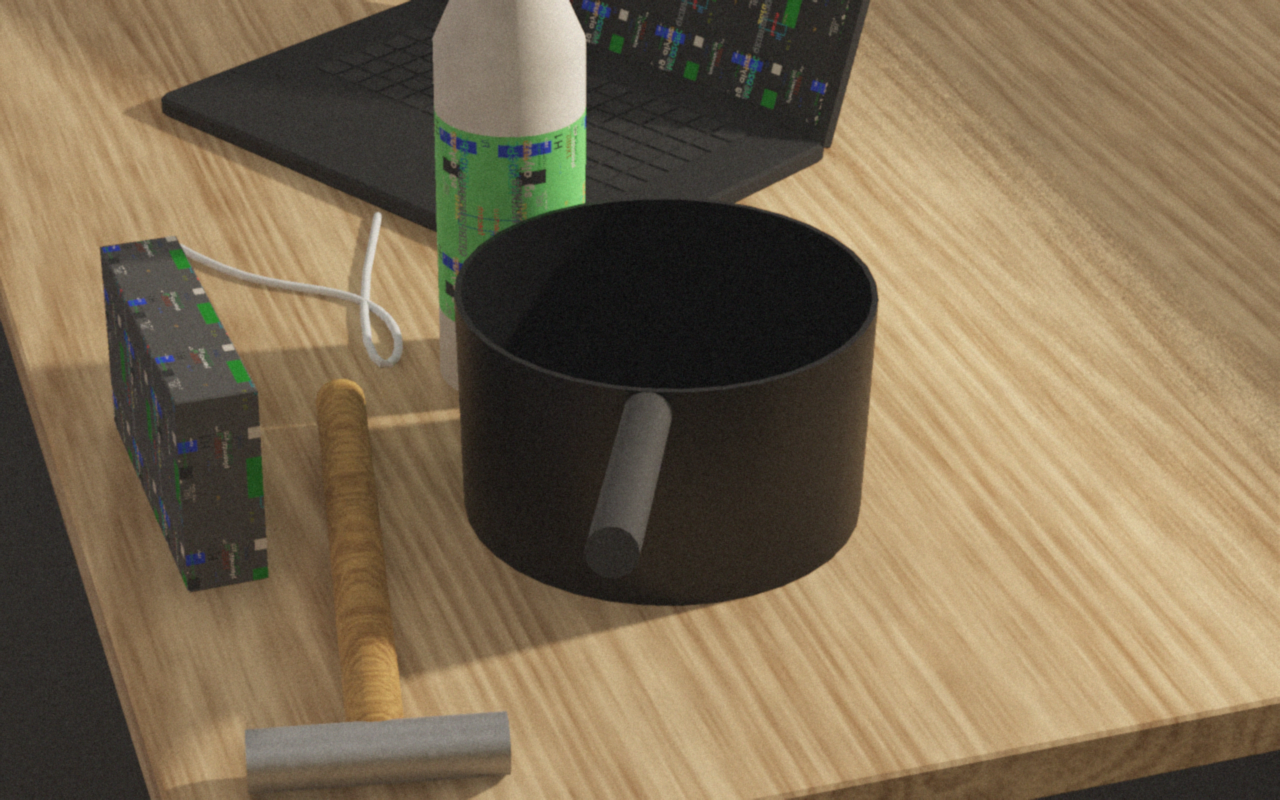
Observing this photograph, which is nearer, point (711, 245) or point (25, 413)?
point (711, 245)

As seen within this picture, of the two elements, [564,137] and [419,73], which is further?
[419,73]

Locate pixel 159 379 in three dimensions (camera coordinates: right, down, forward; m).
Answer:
(-0.219, -0.009, 1.368)

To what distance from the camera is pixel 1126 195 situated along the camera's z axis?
177.5cm

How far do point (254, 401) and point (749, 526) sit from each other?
23.2 centimetres

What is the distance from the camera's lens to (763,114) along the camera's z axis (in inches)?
72.12

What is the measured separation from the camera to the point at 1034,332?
1.624 m

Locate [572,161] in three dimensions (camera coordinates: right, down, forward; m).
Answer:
(-0.034, -0.119, 1.502)

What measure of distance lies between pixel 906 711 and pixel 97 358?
51.1 centimetres

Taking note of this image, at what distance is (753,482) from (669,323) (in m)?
0.189

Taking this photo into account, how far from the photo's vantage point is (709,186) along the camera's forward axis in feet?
5.745

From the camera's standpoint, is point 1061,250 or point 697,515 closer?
point 697,515

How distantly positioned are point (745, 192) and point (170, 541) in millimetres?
485

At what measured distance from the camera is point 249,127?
1.815m

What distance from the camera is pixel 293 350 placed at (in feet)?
5.235

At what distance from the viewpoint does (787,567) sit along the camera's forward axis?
4.584 ft

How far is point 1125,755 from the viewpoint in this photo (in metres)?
1.313
